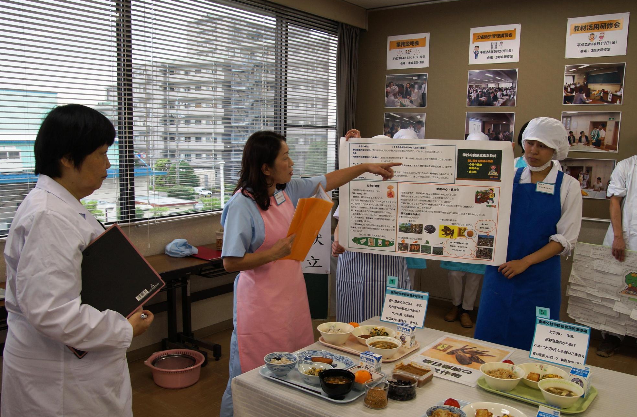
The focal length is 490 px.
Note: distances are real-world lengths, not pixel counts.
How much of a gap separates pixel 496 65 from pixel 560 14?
0.66 metres

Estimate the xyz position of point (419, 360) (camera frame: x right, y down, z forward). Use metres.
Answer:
(0.37, 0.56, 1.81)

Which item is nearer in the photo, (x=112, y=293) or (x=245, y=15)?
(x=112, y=293)

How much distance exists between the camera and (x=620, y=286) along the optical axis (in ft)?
12.5

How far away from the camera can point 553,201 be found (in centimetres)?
230

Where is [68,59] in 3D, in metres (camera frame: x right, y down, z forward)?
(-1.60, -0.95, 3.15)

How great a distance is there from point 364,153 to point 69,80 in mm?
2024

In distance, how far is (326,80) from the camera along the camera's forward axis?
5272 mm

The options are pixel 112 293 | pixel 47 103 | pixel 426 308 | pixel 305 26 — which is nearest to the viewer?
pixel 112 293

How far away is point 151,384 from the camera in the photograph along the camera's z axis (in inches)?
130

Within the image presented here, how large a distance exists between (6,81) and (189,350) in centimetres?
205

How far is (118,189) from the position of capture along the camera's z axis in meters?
3.49

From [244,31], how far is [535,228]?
9.90ft

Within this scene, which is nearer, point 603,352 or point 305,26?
point 603,352

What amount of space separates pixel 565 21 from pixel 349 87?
2.17m

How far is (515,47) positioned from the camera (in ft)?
15.1

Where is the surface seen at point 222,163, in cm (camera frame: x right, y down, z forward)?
(-81, -38, 419)

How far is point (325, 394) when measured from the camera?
1.53 metres

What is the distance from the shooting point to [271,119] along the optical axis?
464 cm

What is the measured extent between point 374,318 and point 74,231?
1398mm

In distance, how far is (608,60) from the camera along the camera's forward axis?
4.17m

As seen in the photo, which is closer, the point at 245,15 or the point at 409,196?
the point at 409,196

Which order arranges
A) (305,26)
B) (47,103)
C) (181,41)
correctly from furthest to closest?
(305,26)
(181,41)
(47,103)
